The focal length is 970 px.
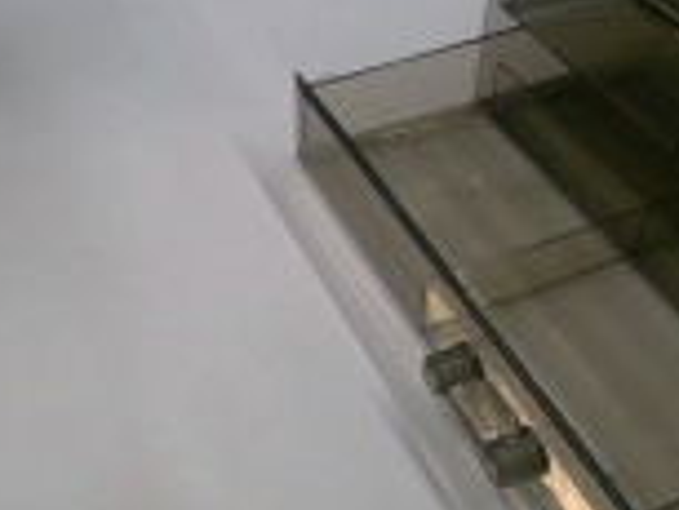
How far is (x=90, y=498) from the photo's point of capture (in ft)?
0.69

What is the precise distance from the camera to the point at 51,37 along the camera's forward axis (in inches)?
13.43

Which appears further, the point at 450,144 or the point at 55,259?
the point at 450,144

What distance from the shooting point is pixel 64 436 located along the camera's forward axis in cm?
22.1

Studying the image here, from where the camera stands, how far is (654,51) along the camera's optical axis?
0.792 feet

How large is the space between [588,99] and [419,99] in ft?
0.17

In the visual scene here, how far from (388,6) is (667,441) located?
20.3cm

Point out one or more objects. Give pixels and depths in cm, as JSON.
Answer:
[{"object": "drawer", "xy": [579, 374], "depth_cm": 24.2}]

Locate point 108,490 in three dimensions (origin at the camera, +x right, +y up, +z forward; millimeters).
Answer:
(-52, -53, 212)

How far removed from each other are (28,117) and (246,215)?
8.6 cm

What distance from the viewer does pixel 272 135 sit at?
0.31 m

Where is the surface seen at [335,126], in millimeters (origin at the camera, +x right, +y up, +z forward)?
(-2, 35, 261)

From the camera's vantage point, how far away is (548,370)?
24.2cm

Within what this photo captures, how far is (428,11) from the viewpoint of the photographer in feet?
1.21

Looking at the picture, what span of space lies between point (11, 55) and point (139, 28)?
0.05 m

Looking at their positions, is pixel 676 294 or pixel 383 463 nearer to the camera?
pixel 383 463

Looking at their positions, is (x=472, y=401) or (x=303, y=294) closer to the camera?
(x=472, y=401)

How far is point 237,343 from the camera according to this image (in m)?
0.24
